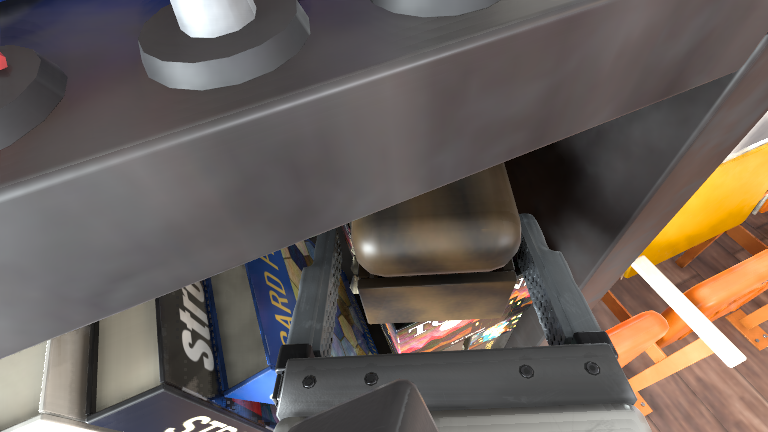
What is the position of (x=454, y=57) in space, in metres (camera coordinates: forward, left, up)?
(0.068, -0.012, 0.028)

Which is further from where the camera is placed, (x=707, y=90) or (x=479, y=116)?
(x=707, y=90)

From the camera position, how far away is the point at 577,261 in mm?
222

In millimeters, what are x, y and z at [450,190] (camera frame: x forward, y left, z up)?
(165, -29, 11)

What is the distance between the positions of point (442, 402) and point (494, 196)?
0.084m

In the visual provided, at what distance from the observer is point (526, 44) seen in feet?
0.236

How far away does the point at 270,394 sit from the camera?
206 mm

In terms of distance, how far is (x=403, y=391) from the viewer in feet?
0.182

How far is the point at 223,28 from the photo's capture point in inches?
2.58

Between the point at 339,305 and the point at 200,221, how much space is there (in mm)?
297

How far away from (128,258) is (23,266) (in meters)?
0.015

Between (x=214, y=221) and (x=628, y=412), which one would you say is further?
(x=628, y=412)

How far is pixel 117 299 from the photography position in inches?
3.08

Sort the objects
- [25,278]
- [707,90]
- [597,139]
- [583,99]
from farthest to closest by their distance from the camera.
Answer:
1. [597,139]
2. [707,90]
3. [583,99]
4. [25,278]

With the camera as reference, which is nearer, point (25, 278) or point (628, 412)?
point (25, 278)

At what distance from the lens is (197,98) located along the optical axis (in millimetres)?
62

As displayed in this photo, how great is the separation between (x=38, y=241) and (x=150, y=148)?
2.5 centimetres

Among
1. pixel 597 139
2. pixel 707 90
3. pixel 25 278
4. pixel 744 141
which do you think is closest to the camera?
pixel 25 278

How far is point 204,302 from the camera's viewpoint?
8.26 inches

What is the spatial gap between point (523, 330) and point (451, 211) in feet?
0.718

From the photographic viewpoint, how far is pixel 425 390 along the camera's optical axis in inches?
4.79

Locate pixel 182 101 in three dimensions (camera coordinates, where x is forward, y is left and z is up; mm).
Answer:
(62, 33, 19)

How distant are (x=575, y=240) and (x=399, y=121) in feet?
0.591
